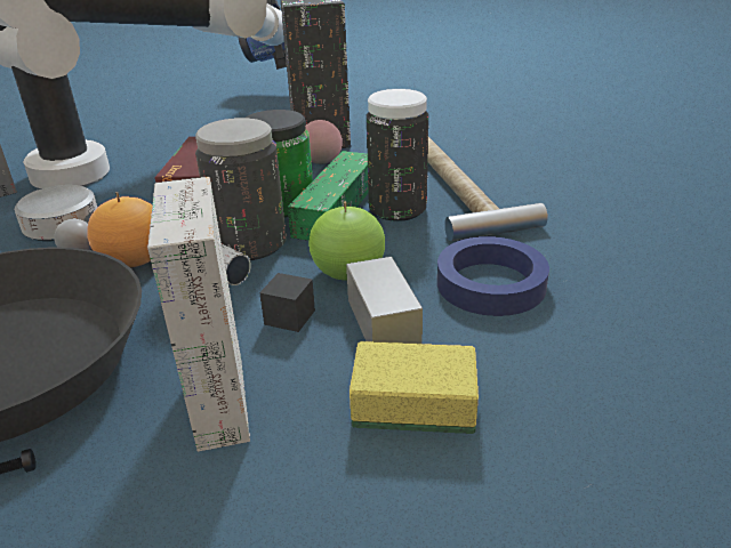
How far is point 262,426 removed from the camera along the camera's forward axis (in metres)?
0.471

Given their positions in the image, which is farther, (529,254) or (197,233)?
(529,254)

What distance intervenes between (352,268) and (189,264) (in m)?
0.220

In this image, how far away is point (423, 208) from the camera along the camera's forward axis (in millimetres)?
741

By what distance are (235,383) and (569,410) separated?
245 millimetres

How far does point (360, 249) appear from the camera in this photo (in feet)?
1.950

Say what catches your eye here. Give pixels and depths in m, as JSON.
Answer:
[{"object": "ball", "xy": [72, 234], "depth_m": 0.668}, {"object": "can", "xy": [53, 209], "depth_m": 0.712}]

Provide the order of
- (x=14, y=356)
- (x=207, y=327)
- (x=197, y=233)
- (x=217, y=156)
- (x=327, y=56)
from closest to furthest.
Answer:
(x=197, y=233) < (x=207, y=327) < (x=14, y=356) < (x=217, y=156) < (x=327, y=56)

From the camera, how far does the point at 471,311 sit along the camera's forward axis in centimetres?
58.2

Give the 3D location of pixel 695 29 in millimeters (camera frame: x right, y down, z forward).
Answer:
(794, -591, 1536)

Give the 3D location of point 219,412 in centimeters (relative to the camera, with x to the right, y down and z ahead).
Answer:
(-9.9, 9.5, 43.7)

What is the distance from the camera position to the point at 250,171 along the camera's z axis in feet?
2.028

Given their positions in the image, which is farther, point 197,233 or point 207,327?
point 207,327

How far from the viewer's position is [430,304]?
0.596m

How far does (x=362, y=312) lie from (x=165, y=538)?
0.764ft

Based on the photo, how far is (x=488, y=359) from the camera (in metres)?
0.527

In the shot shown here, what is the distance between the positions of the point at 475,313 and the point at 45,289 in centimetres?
41.1

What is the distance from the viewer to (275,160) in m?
0.643
